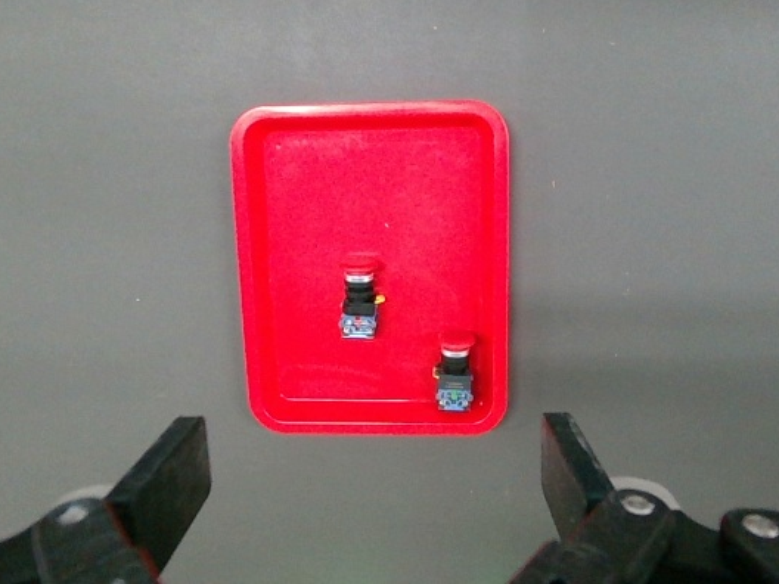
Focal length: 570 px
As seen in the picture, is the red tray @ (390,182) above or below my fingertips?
above
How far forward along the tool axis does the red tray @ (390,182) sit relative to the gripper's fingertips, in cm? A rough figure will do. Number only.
42
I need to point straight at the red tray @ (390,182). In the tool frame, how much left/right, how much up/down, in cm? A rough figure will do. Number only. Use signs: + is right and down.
-1, -8
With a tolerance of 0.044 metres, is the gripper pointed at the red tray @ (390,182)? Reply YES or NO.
NO
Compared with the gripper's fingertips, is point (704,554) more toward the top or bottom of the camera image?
bottom
